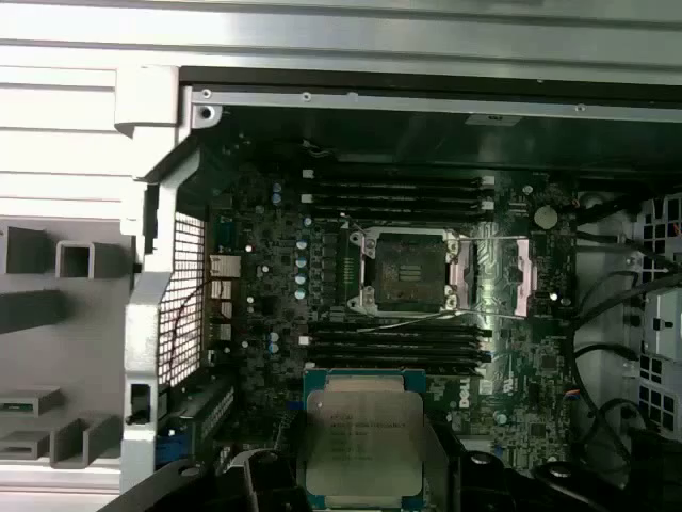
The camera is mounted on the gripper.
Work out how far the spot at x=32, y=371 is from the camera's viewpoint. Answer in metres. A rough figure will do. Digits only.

0.37

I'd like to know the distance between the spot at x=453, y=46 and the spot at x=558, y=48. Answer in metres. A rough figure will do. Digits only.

0.10

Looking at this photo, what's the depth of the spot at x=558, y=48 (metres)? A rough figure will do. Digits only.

0.38

